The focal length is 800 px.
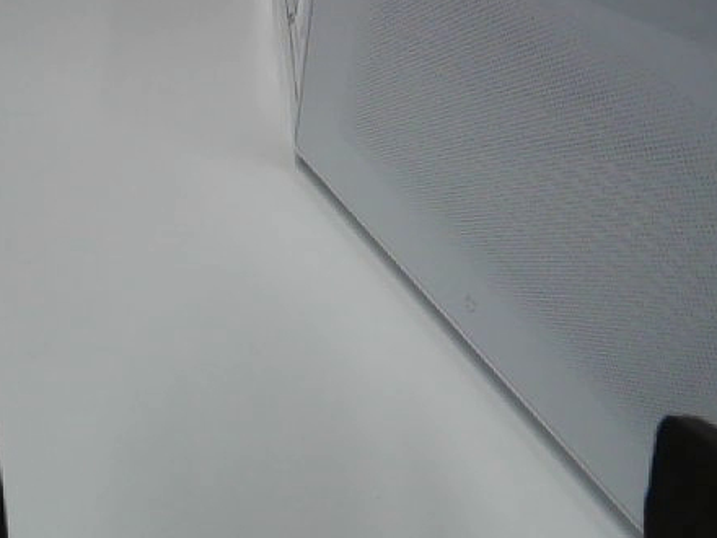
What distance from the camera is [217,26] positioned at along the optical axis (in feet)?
2.121

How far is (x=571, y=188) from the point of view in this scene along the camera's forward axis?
1.146 ft

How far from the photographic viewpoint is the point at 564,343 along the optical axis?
38.8 centimetres

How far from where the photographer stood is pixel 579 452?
413mm

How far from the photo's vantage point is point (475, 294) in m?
0.434

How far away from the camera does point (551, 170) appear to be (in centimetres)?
35.5

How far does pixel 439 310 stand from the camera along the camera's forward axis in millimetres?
477

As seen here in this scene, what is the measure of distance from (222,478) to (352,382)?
89 millimetres

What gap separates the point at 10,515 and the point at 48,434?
0.139 feet

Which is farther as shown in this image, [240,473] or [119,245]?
[119,245]

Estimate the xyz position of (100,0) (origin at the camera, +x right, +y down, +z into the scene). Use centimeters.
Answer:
(-20.9, -21.7, 64.8)

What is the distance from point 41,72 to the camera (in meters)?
0.575

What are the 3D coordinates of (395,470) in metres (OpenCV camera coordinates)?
(0.018, 0.100, 0.403)

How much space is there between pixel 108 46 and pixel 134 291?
0.806 ft

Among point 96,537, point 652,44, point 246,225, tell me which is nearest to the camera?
point 652,44

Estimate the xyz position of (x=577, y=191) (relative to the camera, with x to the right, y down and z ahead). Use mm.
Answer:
(93, -33, 347)

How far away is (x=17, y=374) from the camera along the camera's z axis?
40.7 centimetres

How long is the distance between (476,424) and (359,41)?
21.5 centimetres

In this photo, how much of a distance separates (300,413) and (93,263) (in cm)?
15.4

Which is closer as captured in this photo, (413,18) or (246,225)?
(413,18)

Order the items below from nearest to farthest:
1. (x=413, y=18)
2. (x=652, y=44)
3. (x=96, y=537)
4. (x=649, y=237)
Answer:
(x=652, y=44)
(x=649, y=237)
(x=96, y=537)
(x=413, y=18)

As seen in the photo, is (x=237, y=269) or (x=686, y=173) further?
(x=237, y=269)

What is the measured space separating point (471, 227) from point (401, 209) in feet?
0.191
